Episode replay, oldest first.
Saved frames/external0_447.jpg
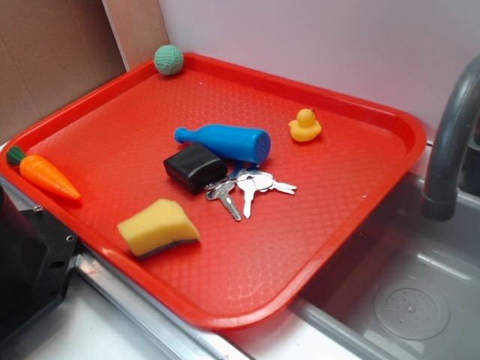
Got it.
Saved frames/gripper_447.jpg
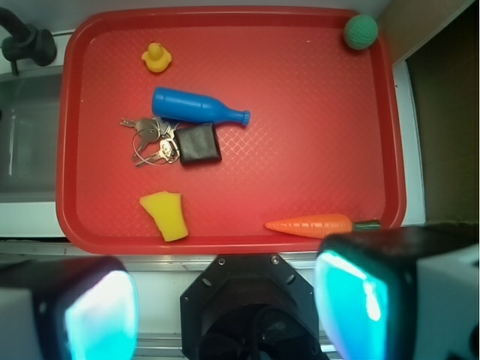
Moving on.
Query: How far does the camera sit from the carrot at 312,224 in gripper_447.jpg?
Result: 0.279 m
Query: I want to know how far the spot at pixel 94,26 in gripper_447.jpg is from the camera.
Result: 0.305 m
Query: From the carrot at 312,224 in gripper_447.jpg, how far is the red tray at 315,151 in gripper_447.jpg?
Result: 0.092 m
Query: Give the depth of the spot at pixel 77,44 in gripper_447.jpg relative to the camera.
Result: 0.303 m
